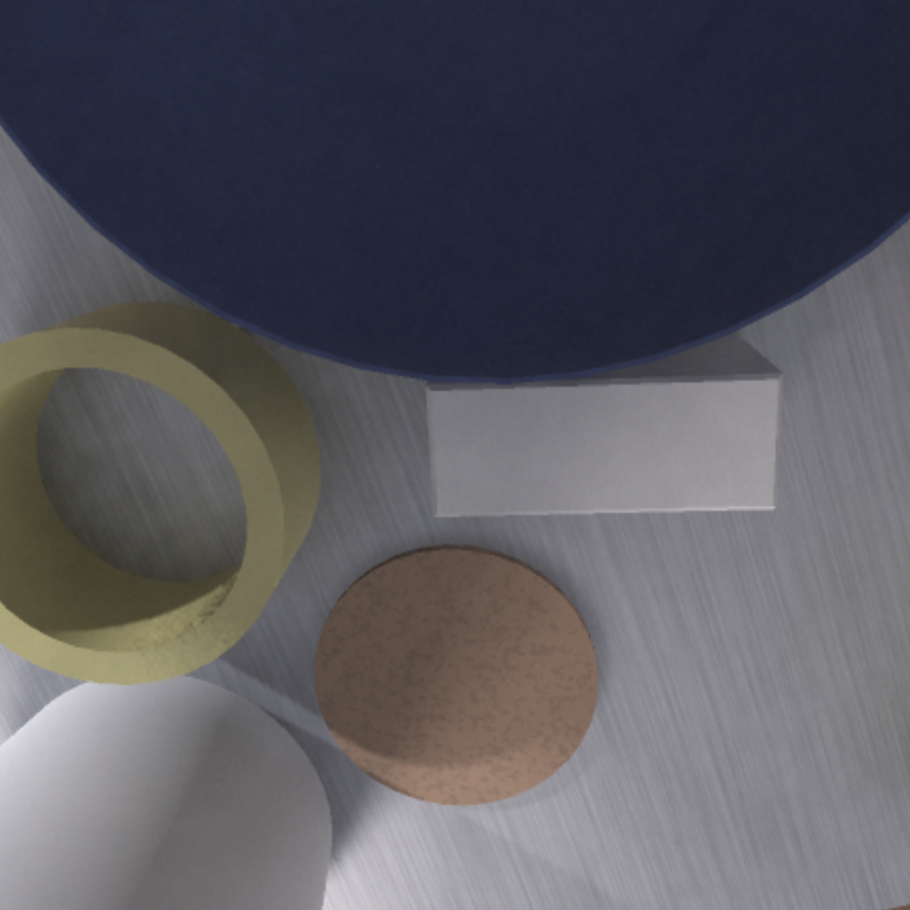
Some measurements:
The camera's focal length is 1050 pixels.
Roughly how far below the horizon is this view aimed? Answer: 74°.
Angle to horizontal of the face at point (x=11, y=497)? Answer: 90°.
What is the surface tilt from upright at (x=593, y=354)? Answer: 6°.
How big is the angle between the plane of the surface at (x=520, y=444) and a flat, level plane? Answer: 0°.
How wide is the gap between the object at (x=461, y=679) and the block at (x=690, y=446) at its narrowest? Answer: 25 mm.
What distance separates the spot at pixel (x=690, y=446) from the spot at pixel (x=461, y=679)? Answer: 112 mm.
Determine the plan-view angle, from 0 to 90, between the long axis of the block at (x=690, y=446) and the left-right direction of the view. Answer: 3°.
